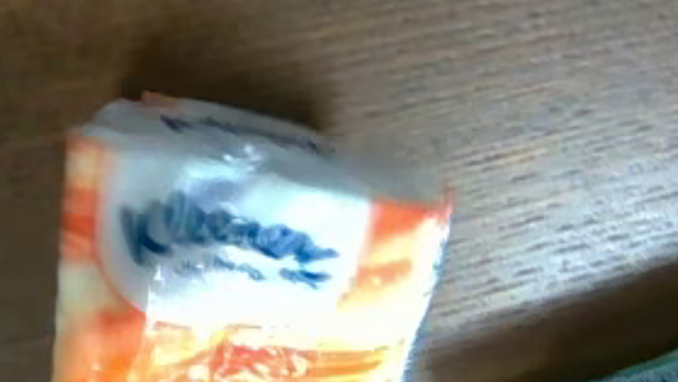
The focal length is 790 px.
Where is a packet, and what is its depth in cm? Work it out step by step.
Position in the image: (251, 246)
Edges: (56, 329), (404, 370)
Size in pixels = sqrt((404 - 56)^2 + (370 - 329)^2) = 350 px
Real size: about 5.2 cm
Distance = focal length * real size / size in pixels = 790 * 5.2 / 350 = 11.7 cm
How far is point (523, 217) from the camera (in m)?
0.149
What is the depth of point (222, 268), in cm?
10.9
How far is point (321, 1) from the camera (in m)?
0.130
